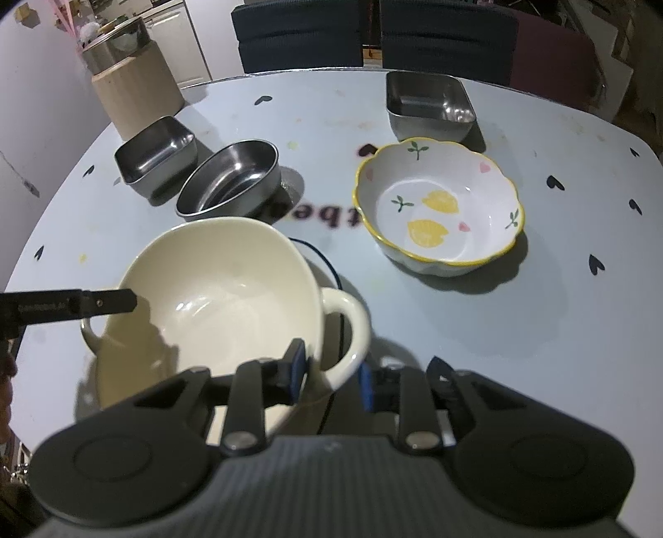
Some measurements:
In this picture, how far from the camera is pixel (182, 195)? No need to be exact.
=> About 28 cm from the camera.
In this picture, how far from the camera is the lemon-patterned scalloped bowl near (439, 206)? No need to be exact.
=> About 27 cm from the camera.
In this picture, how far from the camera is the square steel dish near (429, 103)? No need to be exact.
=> About 37 cm from the camera.
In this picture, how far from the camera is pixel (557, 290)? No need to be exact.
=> About 23 cm from the camera.
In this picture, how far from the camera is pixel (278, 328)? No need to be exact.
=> About 20 cm from the camera.
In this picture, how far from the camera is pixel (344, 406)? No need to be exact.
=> About 21 cm from the camera.
